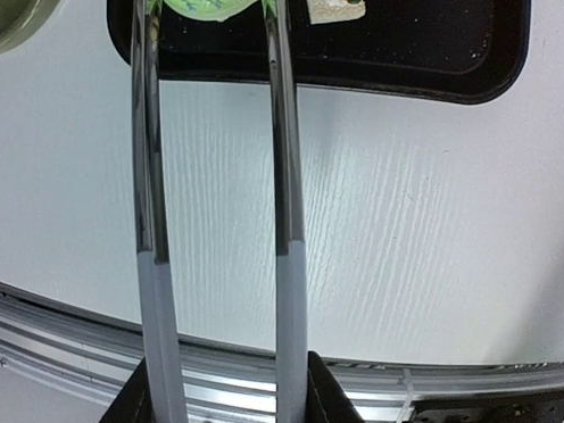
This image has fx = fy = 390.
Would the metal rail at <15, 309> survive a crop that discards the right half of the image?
Yes.
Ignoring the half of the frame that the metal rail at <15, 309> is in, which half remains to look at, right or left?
Right.
